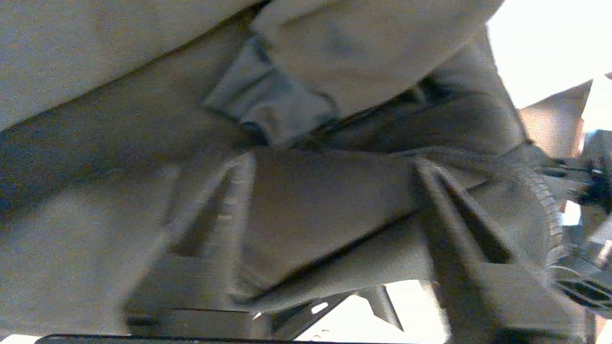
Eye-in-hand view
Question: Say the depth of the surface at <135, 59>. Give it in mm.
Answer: Roughly 174 millimeters

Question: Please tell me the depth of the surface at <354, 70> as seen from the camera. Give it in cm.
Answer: Roughly 24.9 centimeters

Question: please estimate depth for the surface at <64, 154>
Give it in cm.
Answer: Roughly 17.4 centimeters

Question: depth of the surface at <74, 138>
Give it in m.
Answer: Roughly 0.174 meters

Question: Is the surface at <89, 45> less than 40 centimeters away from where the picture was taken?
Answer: Yes

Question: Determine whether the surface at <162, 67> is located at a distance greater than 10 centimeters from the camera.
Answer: Yes

